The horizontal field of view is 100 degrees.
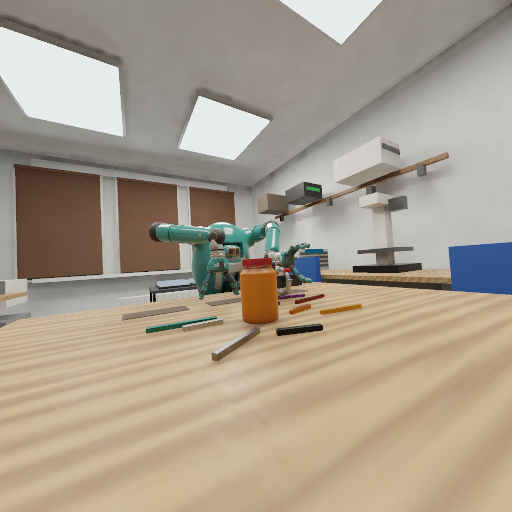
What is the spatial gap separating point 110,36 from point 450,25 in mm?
3075

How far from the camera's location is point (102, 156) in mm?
3800

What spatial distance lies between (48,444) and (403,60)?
3541 millimetres

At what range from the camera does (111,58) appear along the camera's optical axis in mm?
2036

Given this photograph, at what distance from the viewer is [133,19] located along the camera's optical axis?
5.746ft

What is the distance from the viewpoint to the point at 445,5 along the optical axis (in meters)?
1.783

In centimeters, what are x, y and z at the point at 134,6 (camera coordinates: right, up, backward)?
(-95.6, 196.3, -166.5)

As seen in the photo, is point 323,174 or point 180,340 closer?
point 180,340

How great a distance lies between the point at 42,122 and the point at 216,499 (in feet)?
14.504

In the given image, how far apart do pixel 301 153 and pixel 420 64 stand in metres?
1.949

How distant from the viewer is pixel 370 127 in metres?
2.868

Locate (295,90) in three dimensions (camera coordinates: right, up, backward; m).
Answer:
(0.481, 2.017, -2.581)

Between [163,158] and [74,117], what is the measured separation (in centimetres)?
142.2

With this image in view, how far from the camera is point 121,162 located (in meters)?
4.049

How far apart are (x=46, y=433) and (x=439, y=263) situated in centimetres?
300.3

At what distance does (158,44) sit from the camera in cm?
195.8

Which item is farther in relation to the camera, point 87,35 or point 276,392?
point 87,35

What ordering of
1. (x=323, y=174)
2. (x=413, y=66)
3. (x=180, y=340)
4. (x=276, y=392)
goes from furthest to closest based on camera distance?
(x=323, y=174), (x=413, y=66), (x=180, y=340), (x=276, y=392)

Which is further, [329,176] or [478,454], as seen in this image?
[329,176]

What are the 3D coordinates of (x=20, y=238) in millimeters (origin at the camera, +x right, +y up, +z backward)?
(-3697, 275, -3323)

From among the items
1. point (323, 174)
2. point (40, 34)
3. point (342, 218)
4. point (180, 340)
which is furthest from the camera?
point (323, 174)

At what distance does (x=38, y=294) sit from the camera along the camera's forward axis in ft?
11.531

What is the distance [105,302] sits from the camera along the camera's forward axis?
12.999 feet
